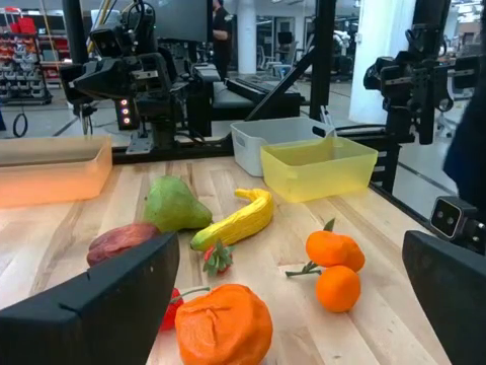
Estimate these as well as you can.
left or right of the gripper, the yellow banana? left
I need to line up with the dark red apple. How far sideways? left by 0.148 m
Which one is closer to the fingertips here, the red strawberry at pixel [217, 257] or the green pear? the red strawberry
